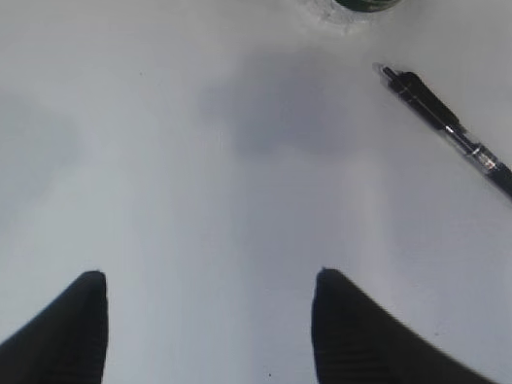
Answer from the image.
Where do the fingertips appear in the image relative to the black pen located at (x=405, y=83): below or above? The fingertips appear below the black pen located at (x=405, y=83) in the image.
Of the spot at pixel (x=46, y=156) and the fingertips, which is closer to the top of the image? The spot at pixel (x=46, y=156) is closer to the top edge than the fingertips.
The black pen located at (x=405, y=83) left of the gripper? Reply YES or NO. NO
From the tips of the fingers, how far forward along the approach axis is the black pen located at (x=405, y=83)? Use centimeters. Estimated 19.7 centimeters.
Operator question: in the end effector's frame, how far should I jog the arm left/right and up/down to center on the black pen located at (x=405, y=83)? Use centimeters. Go 12.2 centimeters to the right and 2.2 centimeters up.
